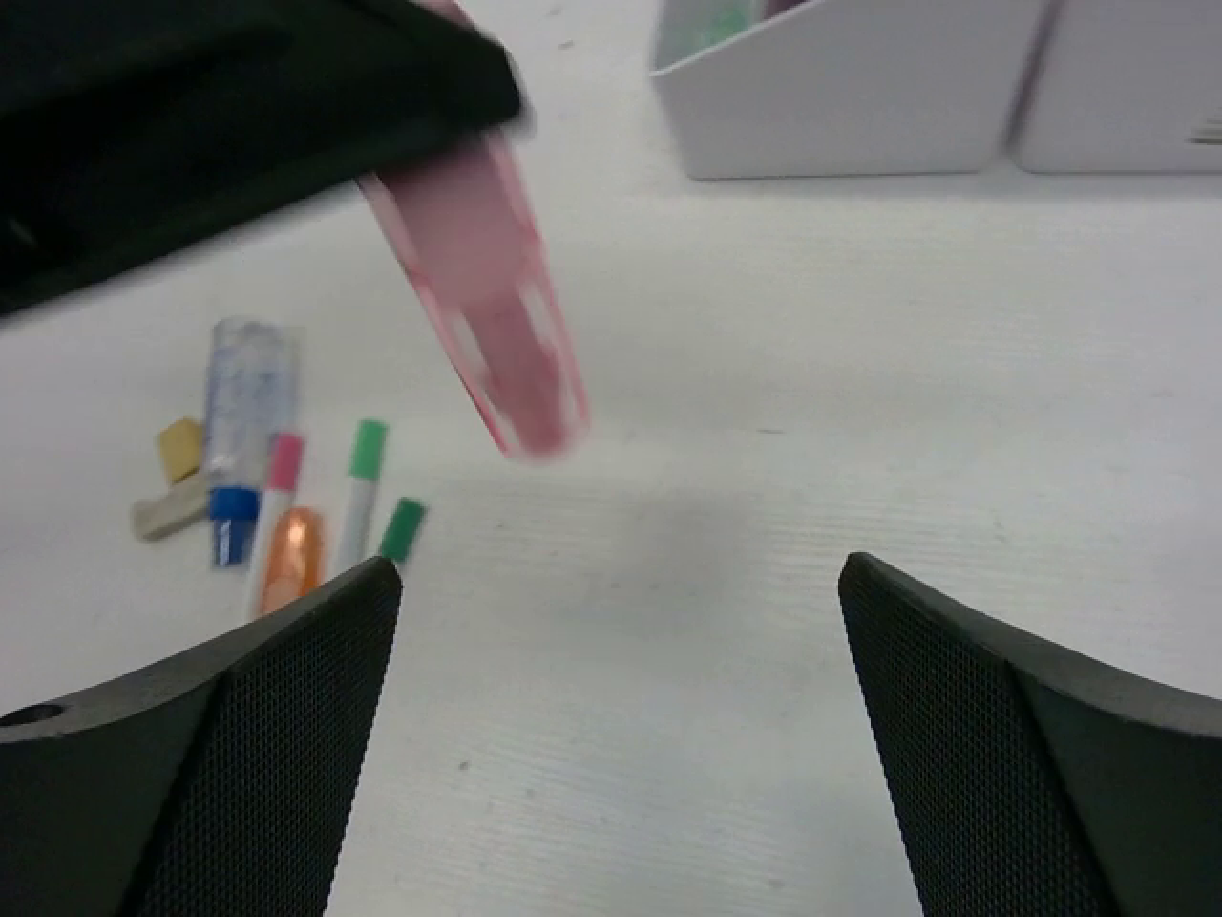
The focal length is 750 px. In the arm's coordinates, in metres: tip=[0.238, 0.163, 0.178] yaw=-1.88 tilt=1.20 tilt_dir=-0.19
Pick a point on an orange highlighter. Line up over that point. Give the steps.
Orange highlighter: at (294, 558)
Going straight down, the gripper lands at: (747, 632)
Error right in the picture ≈ -0.211 m
Error up in the picture ≈ 0.037 m
Picture right, in the arm's axes = (cos(yaw), sin(yaw)) = (cos(-1.88), sin(-1.88)) = (-0.304, -0.953)
Picture up, in the arm's axes = (-sin(yaw), cos(yaw)) = (0.953, -0.304)
Move = error right × picture right + error up × picture up = -0.211 × (-0.304, -0.953) + 0.037 × (0.953, -0.304) = (0.099, 0.190) m
Target = tip + move = (0.238, 0.163) + (0.099, 0.190) = (0.337, 0.353) m
Length of the move = √(0.099² + 0.190²) = 0.214 m
Lined up to begin with (within 0.02 m)? 0.214 ≥ 0.02, so no
